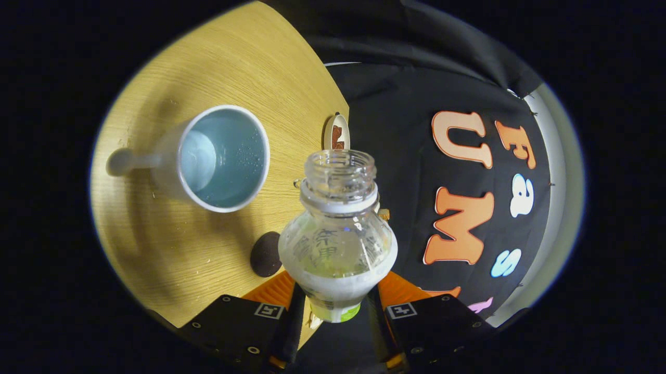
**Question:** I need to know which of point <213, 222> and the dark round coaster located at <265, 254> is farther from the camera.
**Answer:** the dark round coaster located at <265, 254>

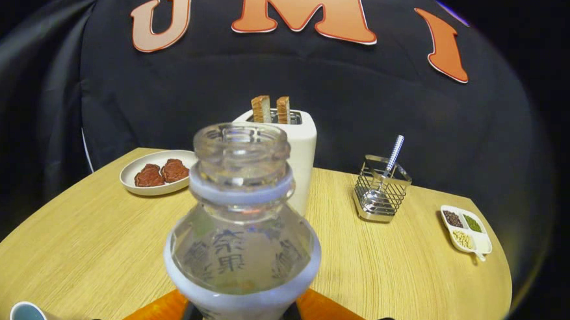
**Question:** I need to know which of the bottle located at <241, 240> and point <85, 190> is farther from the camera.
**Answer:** point <85, 190>

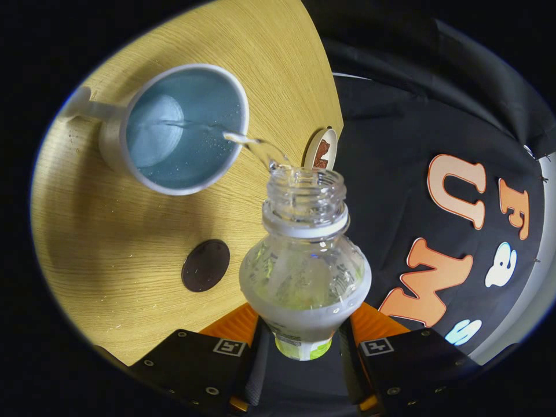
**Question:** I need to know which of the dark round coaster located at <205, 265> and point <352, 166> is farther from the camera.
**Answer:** point <352, 166>

